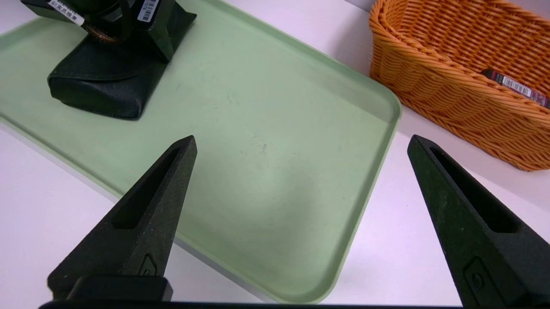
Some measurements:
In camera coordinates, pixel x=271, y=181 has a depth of 25.5 centimetres.
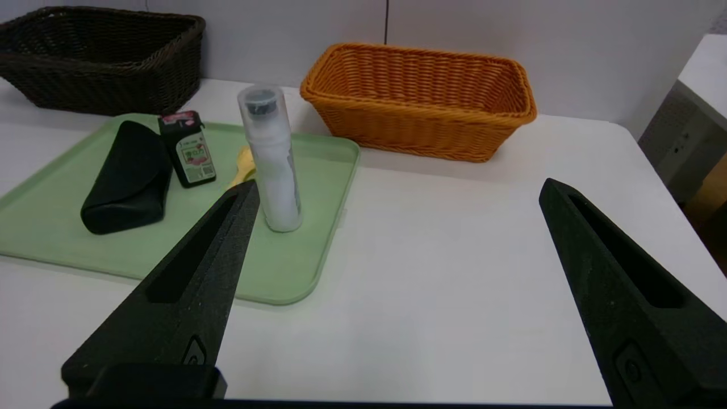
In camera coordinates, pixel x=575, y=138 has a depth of 54.9 centimetres.
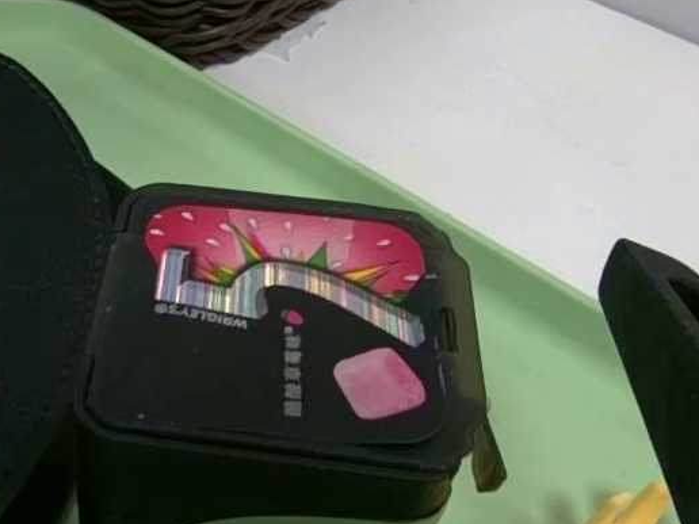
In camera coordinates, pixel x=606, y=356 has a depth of 21.1 centimetres.
